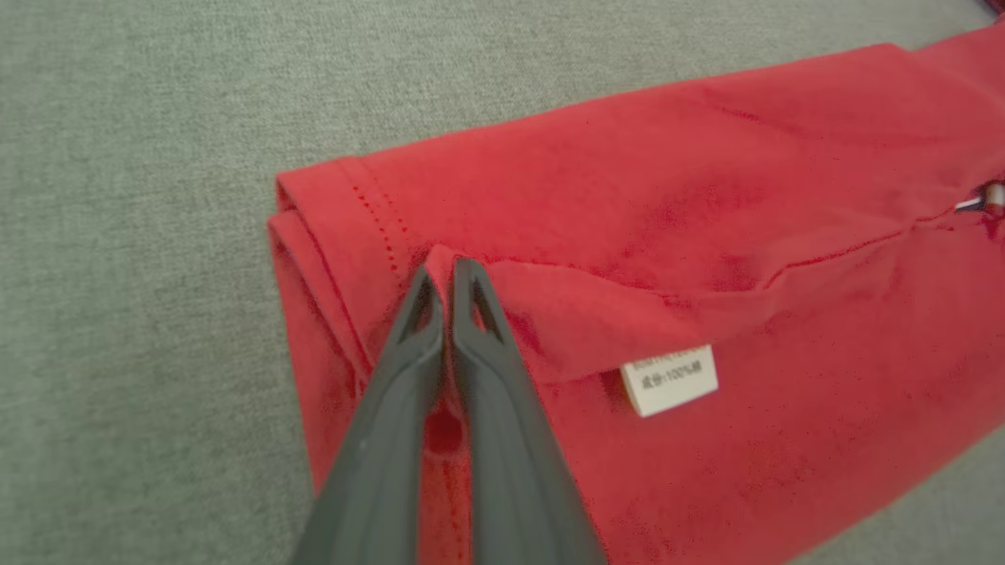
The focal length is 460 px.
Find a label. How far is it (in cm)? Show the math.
Position in the image: (669, 379)
Edges: (665, 355), (677, 406)
Size in the image = sqrt((677 - 665)**2 + (406 - 355)**2) = 52 px
Real size ~ 1.2 cm
Distance = focal length * real size / size in the image = 460 * 1.2 / 52 = 10.6 cm
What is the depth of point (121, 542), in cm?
8.0
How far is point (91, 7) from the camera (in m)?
0.12
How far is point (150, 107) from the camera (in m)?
0.11
